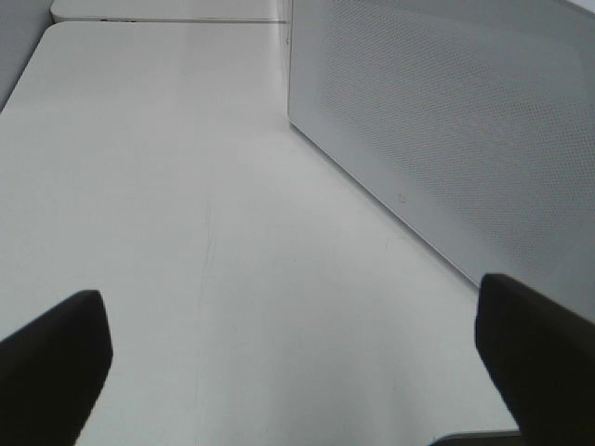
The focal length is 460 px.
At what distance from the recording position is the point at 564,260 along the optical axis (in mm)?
316

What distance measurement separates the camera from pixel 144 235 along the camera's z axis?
434 millimetres

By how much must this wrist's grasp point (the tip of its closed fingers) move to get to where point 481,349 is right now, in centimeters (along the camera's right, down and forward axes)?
(4.9, 0.7, 0.0)

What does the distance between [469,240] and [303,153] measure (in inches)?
7.96

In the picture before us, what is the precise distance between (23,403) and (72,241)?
378mm

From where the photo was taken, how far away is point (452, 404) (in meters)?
0.34

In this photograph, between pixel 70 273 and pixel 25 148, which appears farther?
pixel 25 148

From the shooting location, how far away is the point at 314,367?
355mm

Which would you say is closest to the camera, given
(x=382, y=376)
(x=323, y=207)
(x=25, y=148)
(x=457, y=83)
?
(x=457, y=83)

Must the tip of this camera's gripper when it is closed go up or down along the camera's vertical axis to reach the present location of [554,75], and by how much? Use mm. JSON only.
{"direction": "up", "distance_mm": 105}

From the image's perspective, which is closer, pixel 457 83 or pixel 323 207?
pixel 457 83

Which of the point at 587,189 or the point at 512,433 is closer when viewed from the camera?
the point at 587,189

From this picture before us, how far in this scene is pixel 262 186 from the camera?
1.559 ft

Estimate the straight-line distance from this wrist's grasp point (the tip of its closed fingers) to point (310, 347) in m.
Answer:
0.26

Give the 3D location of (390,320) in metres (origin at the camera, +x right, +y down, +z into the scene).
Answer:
(0.078, 0.097, 0.381)

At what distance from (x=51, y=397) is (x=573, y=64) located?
28.4 cm

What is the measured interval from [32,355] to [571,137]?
29.2 centimetres

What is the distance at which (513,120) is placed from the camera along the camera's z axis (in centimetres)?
30.1

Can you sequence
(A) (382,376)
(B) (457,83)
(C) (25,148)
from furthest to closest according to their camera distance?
(C) (25,148) → (A) (382,376) → (B) (457,83)

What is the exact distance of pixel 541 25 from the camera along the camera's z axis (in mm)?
260

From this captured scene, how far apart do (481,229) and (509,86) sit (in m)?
0.12

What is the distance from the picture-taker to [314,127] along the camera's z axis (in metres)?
0.50

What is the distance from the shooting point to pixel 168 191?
18.49 inches

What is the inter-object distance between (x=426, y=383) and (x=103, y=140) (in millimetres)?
411

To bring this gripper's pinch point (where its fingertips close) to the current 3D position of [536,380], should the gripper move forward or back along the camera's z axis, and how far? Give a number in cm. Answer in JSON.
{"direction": "back", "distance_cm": 2.4}

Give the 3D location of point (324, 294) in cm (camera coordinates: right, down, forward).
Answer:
(2.5, 7.9, 39.6)

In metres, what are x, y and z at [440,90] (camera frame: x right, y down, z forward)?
(0.106, -0.082, 0.339)
